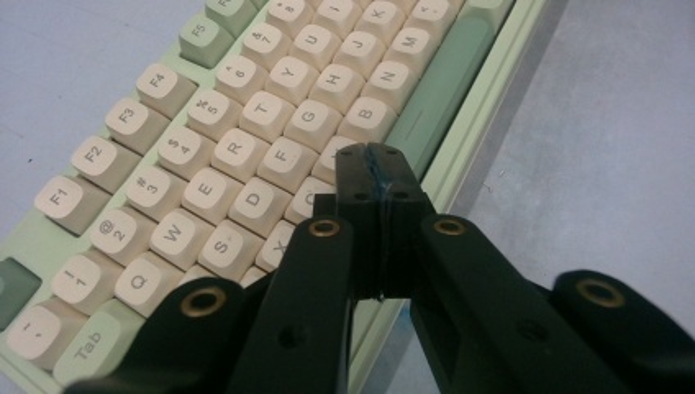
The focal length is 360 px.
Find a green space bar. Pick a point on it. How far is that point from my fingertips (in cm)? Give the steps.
Where the fingertips would meet: pixel (363, 181), depth: about 10.8 cm
Green space bar: pixel (435, 91), depth: about 13.2 cm
Forward = object depth - fingertip depth = 13.2 - 10.8 = 2.4 cm
Right of the fingertips: about 2.8 cm
Down from the fingertips: about -3.5 cm
Distance = sqrt(forward^2 + right^2 + down^2) = sqrt(2.4^2 + 2.8^2 + (-3.5)^2) = 5.1 cm
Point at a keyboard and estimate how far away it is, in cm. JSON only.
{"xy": [248, 164], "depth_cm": 13.2}
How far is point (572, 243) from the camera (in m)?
0.130
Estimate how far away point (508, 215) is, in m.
0.138
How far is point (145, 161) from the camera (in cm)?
14.0
